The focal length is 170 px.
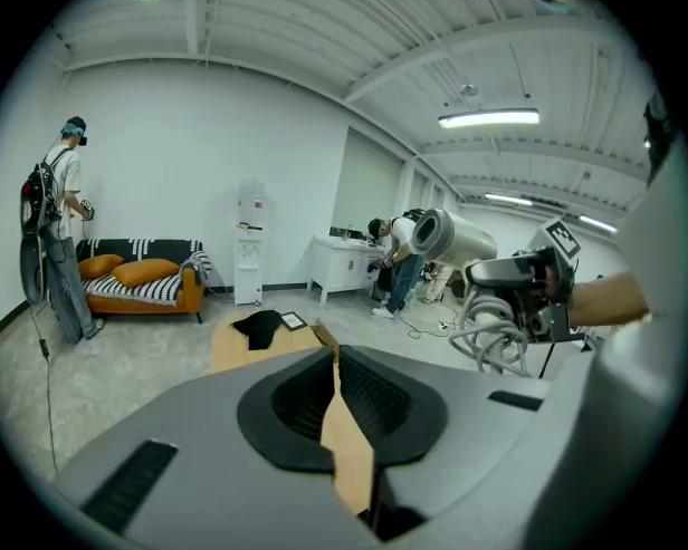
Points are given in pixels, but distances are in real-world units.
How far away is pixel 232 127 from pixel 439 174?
413.2 centimetres

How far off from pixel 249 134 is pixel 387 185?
7.710ft

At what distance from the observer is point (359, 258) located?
212.4 centimetres

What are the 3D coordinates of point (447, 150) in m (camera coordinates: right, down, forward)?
(1.834, -2.171, 2.263)

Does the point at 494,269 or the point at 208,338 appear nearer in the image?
the point at 494,269

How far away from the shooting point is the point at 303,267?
7.243 feet

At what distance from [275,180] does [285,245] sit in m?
0.78

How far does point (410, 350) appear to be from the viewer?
1.47m

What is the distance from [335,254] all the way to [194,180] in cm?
168.3

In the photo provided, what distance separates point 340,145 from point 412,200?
7.103 feet

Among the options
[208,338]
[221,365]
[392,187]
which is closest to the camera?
[221,365]

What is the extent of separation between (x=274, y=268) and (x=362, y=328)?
125.8 centimetres

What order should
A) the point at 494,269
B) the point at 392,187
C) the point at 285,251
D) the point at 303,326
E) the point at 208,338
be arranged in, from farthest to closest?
the point at 392,187 > the point at 285,251 > the point at 208,338 > the point at 303,326 > the point at 494,269

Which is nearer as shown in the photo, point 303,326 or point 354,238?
point 303,326

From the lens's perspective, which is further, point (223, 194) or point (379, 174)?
point (379, 174)

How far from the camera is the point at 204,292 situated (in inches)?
61.46

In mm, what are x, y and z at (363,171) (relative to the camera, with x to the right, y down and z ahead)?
(320, -1650, 2400)

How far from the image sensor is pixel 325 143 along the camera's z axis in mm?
1787

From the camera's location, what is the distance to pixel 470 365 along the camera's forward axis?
1.34 meters

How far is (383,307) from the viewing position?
2.04 metres

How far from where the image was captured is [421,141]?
243.9 centimetres

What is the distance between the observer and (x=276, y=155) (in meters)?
1.53

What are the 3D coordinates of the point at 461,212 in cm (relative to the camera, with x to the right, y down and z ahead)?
(380.5, -197.6, 460.5)
